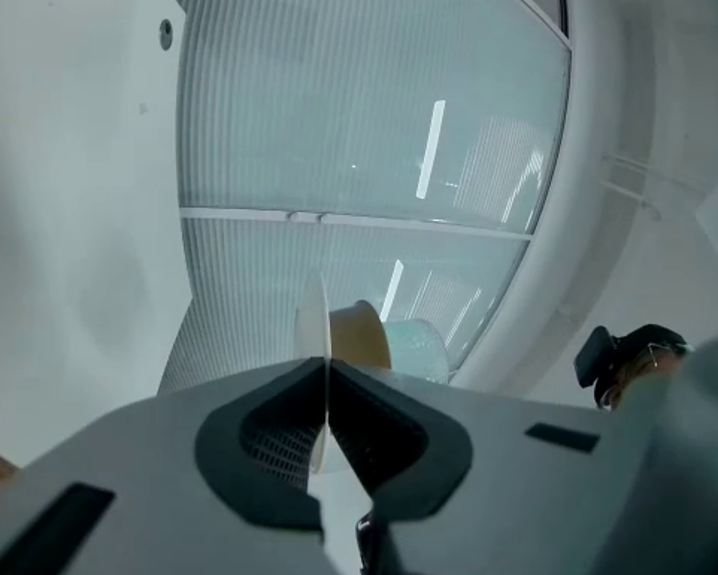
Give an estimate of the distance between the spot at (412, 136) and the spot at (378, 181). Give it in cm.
19.2 centimetres
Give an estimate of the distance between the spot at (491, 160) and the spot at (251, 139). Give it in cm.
91.5 centimetres
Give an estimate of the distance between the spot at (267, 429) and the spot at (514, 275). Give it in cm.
158.8 centimetres
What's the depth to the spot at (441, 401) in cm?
7.7 centimetres
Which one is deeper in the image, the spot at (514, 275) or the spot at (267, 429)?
the spot at (514, 275)
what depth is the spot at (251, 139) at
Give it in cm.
49.3 centimetres
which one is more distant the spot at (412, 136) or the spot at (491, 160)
the spot at (491, 160)
